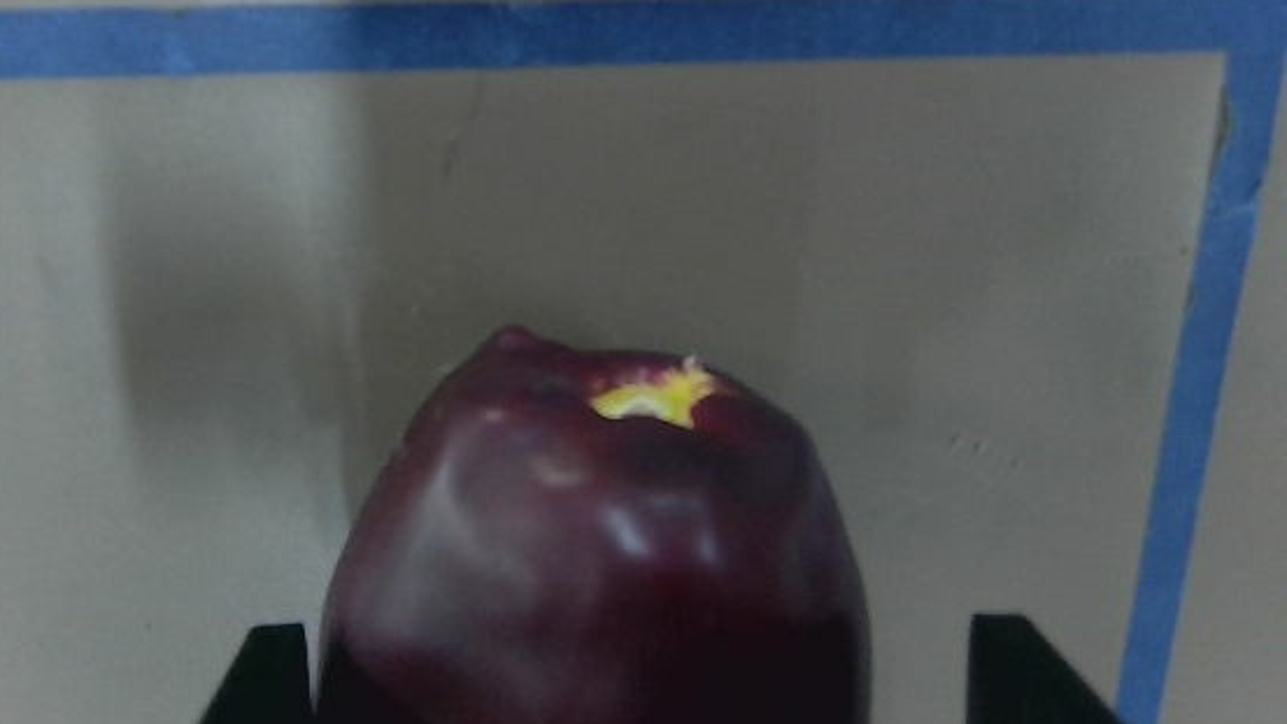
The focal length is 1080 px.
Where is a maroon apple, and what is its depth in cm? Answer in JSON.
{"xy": [592, 552], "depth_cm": 14.2}
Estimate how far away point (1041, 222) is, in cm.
17.7
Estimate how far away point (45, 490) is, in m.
0.170
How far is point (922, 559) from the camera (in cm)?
19.5
